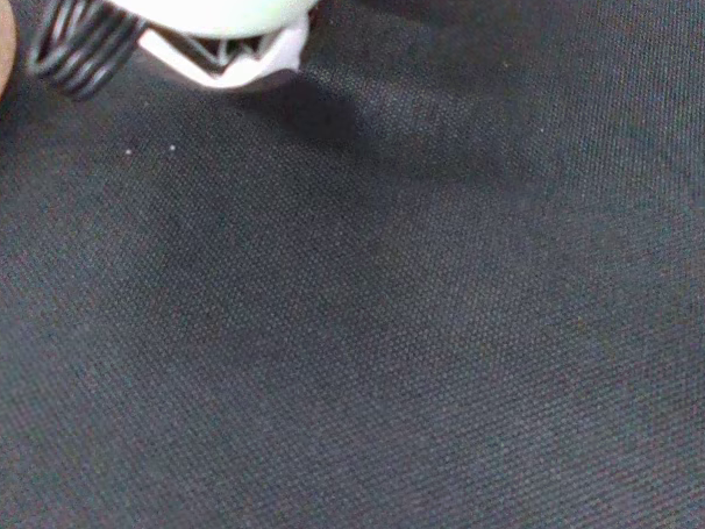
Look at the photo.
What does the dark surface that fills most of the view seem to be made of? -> Woven fabric
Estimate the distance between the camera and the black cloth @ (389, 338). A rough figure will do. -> About 102 millimeters.
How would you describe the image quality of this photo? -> The image is somewhat grainy and soft, with limited fine detail.
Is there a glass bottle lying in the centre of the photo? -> No, there is no glass bottle in the centre of the photo.
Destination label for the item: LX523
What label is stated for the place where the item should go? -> The stated destination label is LX523.
